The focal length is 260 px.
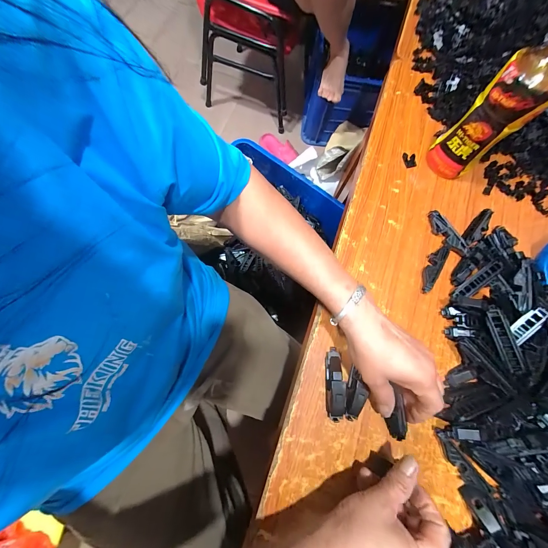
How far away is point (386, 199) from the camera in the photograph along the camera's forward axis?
15.91 inches

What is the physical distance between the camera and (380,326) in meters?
0.267

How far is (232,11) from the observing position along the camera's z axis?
811 millimetres

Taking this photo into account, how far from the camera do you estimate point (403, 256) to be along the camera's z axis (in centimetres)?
38.2

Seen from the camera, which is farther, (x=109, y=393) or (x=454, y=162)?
(x=454, y=162)

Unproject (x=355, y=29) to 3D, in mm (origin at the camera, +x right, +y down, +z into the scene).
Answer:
(311, -936, 996)

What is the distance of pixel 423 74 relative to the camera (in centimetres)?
48.0

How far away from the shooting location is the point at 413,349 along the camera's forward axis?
26.9 cm

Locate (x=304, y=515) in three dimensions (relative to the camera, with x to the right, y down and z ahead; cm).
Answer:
(3.3, 26.3, 28.4)

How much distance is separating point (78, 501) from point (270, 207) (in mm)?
449

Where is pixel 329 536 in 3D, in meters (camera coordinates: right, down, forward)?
(0.047, 0.224, 0.222)

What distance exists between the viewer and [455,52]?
470mm

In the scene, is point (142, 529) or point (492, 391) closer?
point (492, 391)

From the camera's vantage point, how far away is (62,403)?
0.212 metres

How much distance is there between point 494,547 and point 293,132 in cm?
129.7

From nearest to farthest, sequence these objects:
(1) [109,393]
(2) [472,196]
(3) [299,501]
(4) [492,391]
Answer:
1. (1) [109,393]
2. (3) [299,501]
3. (4) [492,391]
4. (2) [472,196]

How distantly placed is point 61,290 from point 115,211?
0.238 feet

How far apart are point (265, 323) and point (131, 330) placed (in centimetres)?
23.5

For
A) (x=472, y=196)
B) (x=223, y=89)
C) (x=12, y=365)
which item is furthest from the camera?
(x=223, y=89)

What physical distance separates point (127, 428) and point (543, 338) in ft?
1.661

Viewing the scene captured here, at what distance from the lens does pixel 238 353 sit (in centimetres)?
40.6

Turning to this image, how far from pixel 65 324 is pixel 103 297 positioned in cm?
3.2

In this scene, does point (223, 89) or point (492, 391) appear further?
point (223, 89)
